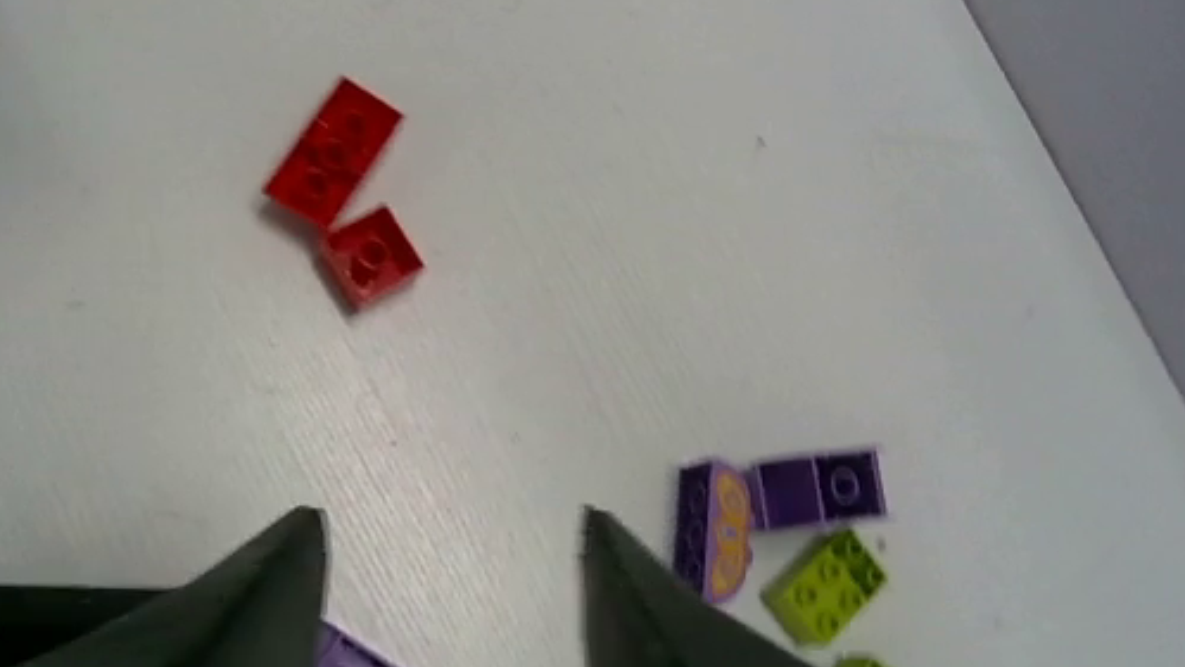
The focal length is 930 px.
Input: In the camera view, does sliding the yellow lego near (834, 577) away from the red lego near (317, 176) mean moving it left or right?
Output: right
Input: Sweeping your eyes across this photo in one direction, from which side, right or left, should you start so that the yellow lego near (834, 577) is seen before the red lego near (317, 176)?
Output: right
